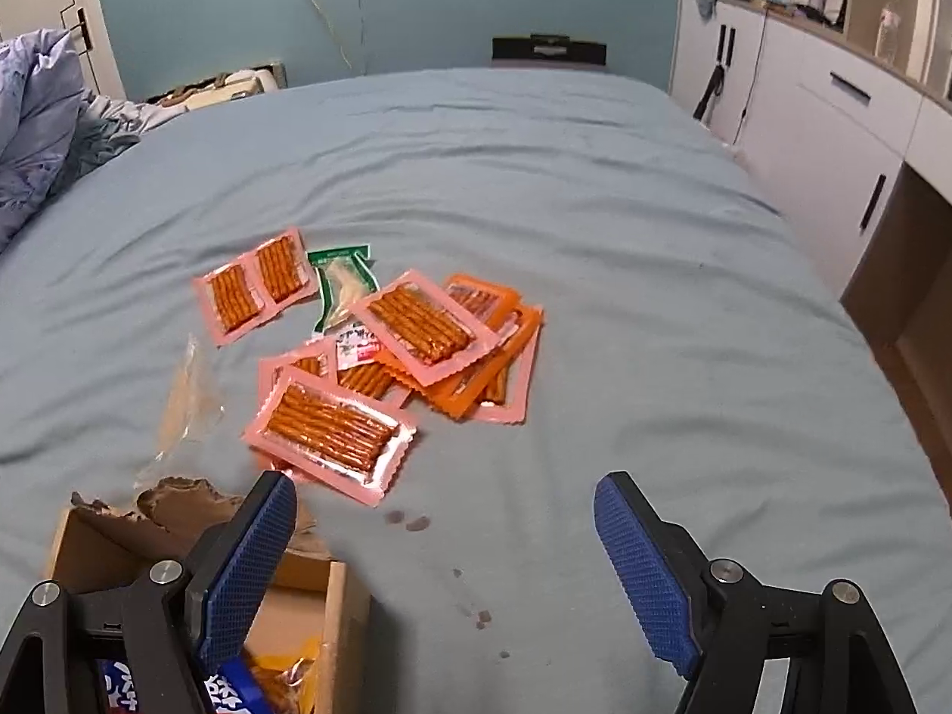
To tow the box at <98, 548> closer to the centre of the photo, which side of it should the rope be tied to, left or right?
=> right
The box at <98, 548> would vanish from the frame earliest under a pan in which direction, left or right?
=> right
